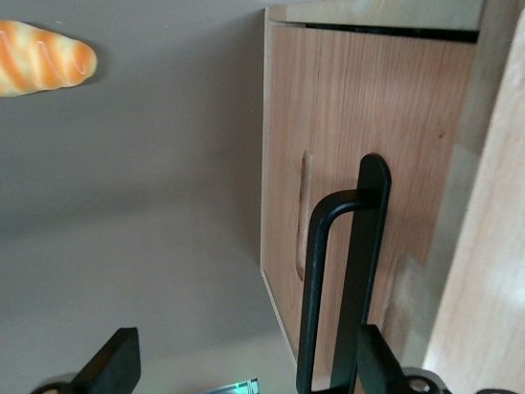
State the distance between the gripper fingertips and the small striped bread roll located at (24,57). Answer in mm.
My estimate: 314 mm.
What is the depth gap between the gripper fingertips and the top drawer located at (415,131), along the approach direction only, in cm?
I'd say 0.9 cm.
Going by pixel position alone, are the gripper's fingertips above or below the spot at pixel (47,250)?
The gripper's fingertips appear below the spot at pixel (47,250) in the photo.
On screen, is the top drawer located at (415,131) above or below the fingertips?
The top drawer located at (415,131) appears above the fingertips in the photo.
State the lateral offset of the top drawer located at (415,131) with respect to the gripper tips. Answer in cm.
Roughly 7.3 cm to the right.
